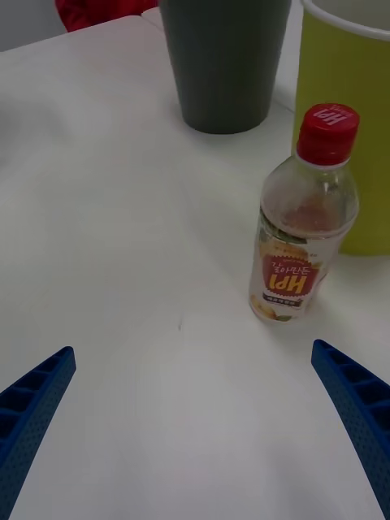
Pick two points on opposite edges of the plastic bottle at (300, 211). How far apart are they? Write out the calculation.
Actual size ≈ 6.2 cm
Endpoints: (260, 206), (354, 218)
Size in pixels = sqrt((354 - 260)^2 + (218 - 206)^2) = 95 px
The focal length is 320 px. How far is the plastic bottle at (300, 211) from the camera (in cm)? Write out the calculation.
Depth = focal length * actual size / size in pixels = 320 * 6.2 / 95 = 20.9 cm
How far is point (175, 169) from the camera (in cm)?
48.5
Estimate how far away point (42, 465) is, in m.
0.253
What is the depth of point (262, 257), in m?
0.261
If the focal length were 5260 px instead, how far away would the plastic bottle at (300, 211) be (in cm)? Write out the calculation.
Depth = focal length * actual size / size in pixels = 5260 * 6.2 / 95 = 343.3 cm
